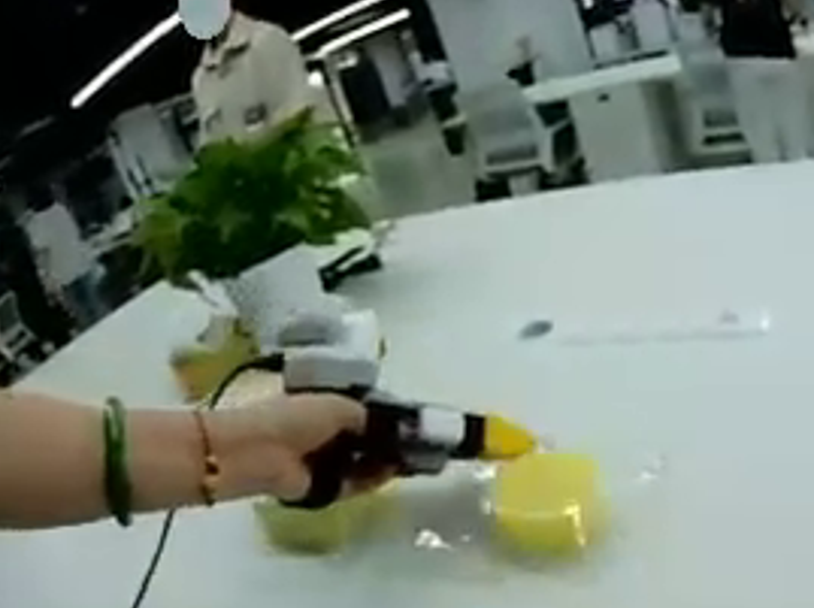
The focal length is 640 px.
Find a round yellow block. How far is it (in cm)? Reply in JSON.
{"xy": [552, 509], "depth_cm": 38.6}
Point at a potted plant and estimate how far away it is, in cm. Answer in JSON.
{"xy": [249, 210], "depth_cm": 84.7}
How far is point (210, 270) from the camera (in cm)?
89.9
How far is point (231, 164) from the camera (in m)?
0.830
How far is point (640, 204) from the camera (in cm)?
98.4
